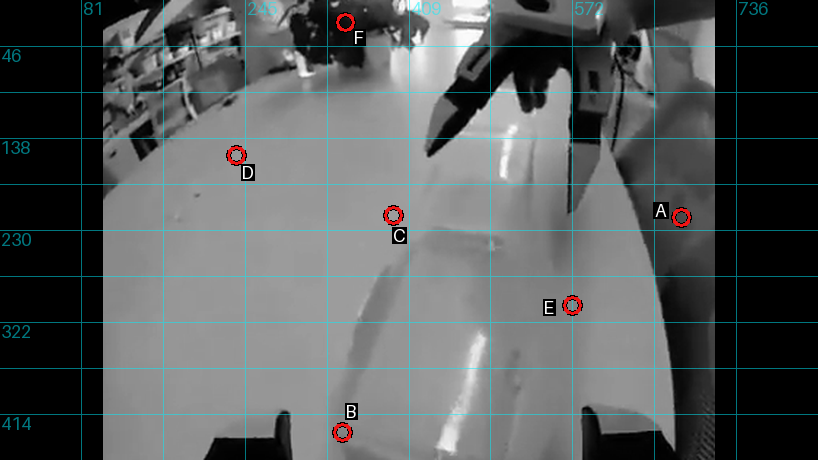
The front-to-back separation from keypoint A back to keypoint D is 24.4 centimeters.
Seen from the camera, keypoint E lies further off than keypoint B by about 4.9 centimeters.
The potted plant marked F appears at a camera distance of 61.0 centimeters.
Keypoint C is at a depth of 30.2 centimeters.
